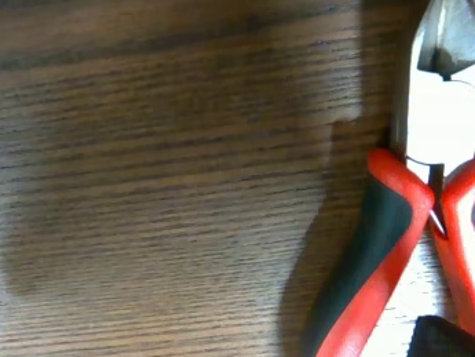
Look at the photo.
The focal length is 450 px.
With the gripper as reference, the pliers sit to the right.
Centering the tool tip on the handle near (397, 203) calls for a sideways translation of 3.8 centimeters to the right.
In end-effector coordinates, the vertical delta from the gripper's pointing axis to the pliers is 3.7 centimeters up.
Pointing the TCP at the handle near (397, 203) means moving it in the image up.
